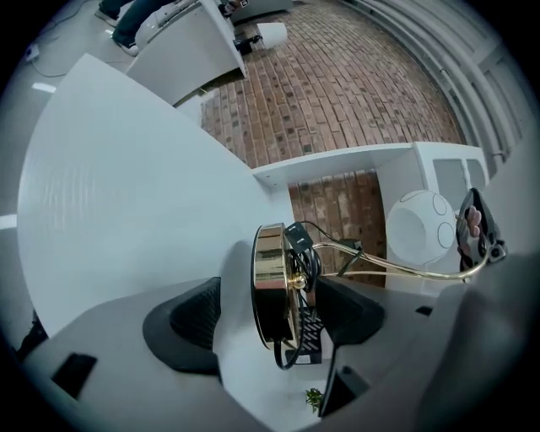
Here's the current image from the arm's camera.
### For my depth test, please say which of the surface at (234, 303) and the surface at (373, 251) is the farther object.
the surface at (373, 251)

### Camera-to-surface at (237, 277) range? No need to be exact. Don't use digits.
one hundred ninety-six millimetres

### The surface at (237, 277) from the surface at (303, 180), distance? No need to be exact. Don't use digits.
five hundred seventeen millimetres

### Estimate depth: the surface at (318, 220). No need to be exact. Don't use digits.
six hundred twenty-four millimetres

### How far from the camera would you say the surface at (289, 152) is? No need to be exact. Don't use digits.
six hundred twenty-seven millimetres

